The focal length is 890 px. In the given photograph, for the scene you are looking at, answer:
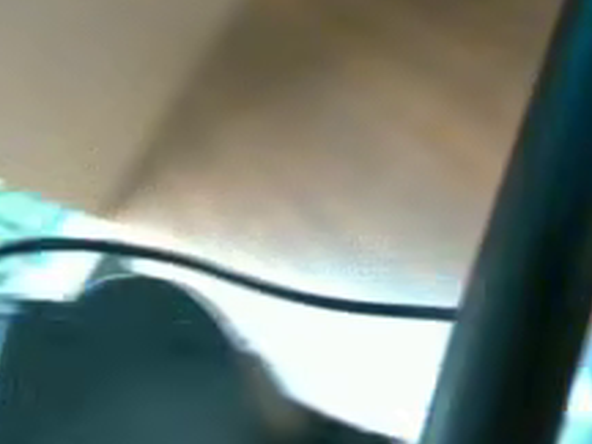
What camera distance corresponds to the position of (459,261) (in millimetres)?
650

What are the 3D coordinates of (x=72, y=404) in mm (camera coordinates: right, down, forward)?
(-48, 39, 195)

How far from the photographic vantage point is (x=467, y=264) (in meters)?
0.646

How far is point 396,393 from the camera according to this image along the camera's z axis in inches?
25.62

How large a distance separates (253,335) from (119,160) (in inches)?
14.10

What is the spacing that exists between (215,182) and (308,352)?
0.255 metres

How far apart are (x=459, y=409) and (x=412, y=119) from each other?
70.1 cm

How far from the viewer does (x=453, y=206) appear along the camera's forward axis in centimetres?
67.5

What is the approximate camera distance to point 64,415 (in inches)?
7.63

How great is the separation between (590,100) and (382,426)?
0.612 metres

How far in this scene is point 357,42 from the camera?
83.1 cm

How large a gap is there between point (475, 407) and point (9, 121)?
99.2 centimetres

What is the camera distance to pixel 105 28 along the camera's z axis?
970 millimetres

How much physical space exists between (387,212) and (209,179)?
10.27 inches

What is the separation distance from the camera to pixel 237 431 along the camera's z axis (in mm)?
188

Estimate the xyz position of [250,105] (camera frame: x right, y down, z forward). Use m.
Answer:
(-0.044, -0.120, 0.918)

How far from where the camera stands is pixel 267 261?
810 millimetres

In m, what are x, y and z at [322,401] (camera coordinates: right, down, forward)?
(0.022, 0.141, 0.702)
